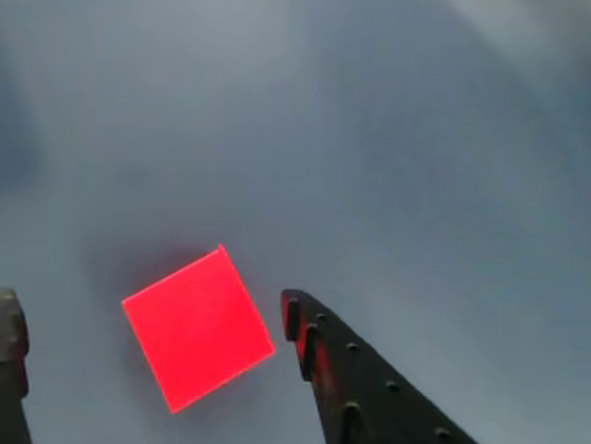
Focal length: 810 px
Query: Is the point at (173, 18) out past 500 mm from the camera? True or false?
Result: false
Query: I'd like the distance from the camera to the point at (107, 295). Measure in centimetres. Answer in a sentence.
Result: The point at (107, 295) lies at roughly 20.4 cm from the camera.
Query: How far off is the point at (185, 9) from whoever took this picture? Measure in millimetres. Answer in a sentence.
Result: The camera sees the point at (185, 9) at a depth of 230 mm.
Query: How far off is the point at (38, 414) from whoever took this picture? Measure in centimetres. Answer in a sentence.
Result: In camera coordinates, the point at (38, 414) has a depth of 19.4 cm.
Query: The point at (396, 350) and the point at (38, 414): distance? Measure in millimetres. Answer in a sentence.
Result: The point at (38, 414) lies at a distance from the point at (396, 350) of about 95 mm.
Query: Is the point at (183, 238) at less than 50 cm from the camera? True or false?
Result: true
